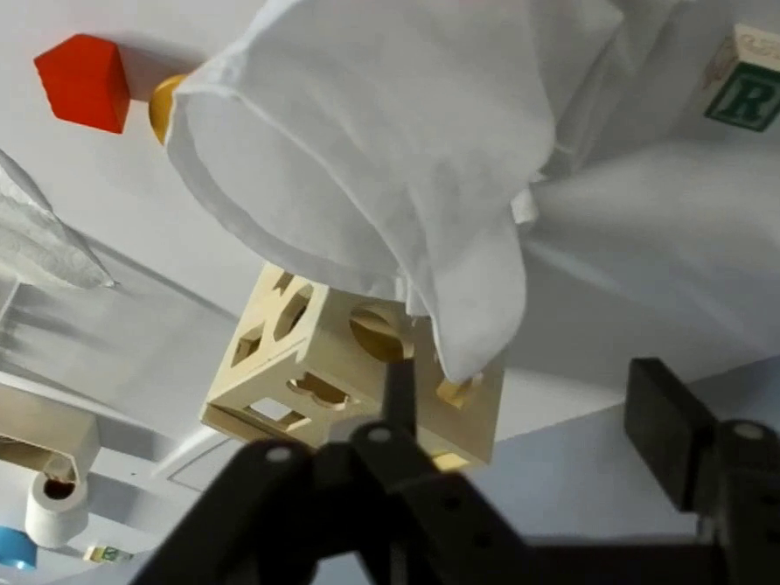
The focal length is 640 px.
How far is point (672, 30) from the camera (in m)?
0.30
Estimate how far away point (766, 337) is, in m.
0.46
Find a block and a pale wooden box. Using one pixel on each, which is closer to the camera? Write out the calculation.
Block: at (755, 83), depth ≈ 27.7 cm
Pale wooden box: at (347, 366), depth ≈ 34.7 cm
Depths: 27.7 < 34.7
Closer: block
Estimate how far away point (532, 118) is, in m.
0.24
